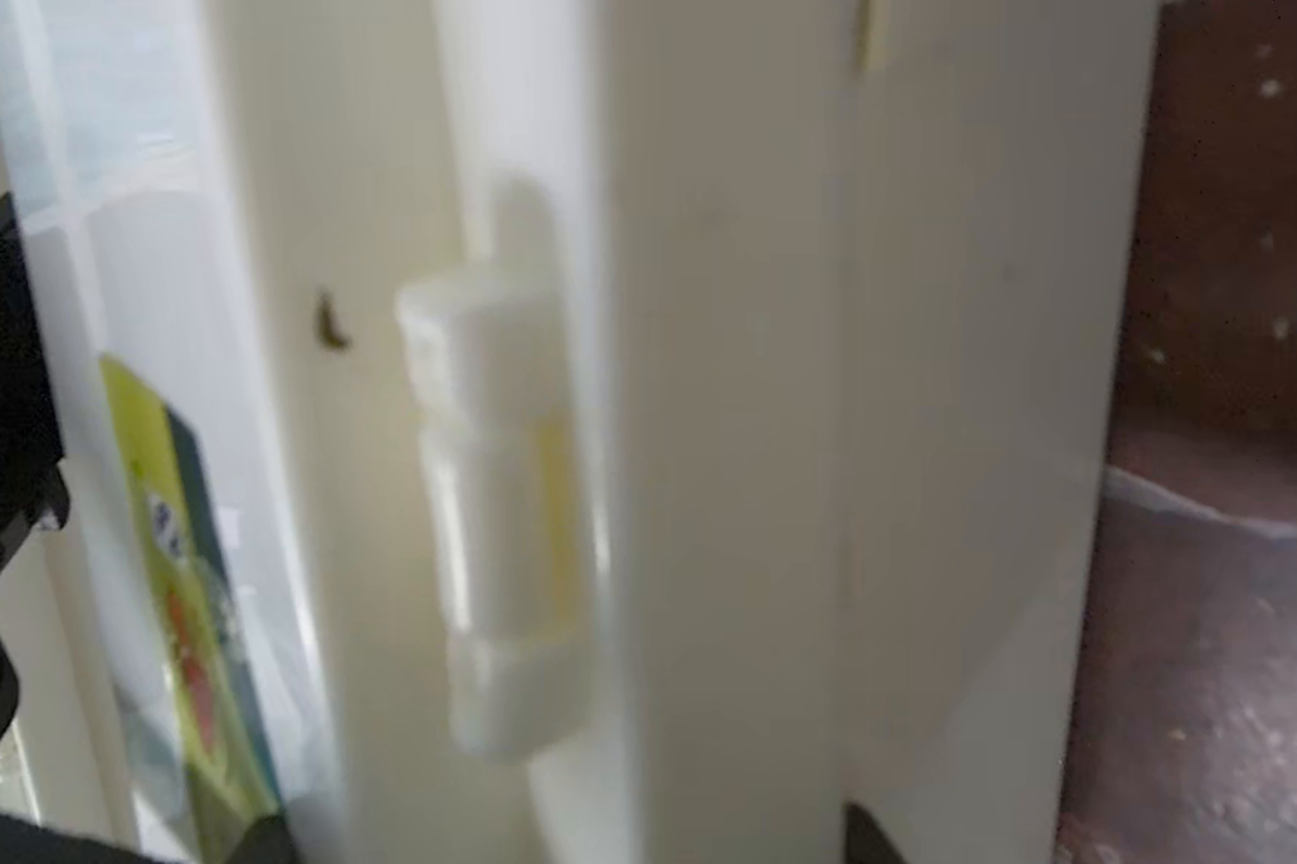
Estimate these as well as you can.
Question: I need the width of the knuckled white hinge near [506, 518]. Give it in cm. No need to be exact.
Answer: 1 cm wide.

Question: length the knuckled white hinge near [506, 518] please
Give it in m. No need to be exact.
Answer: Roughly 0.03 m.

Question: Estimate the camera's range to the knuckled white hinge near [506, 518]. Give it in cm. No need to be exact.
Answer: It's about 7 cm away.

